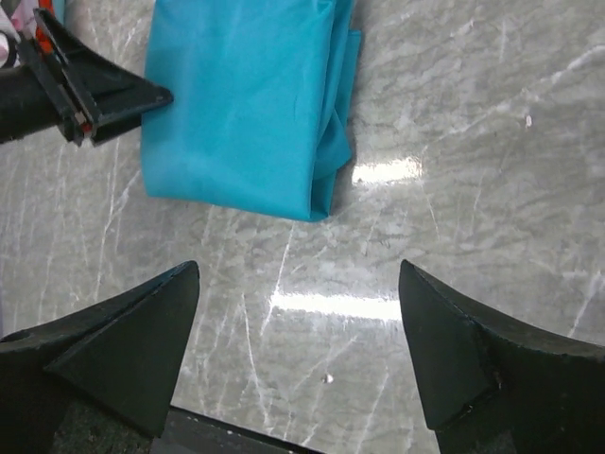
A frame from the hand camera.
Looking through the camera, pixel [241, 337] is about 15.3 in away.
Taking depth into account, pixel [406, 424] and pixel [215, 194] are 10.3 in apart.
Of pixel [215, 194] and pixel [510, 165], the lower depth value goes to pixel [510, 165].
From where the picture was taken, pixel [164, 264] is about 17.5 in away.
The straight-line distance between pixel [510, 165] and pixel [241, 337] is 11.7 in.
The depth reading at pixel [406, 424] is 12.0 in.
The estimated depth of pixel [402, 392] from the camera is 12.0 in.
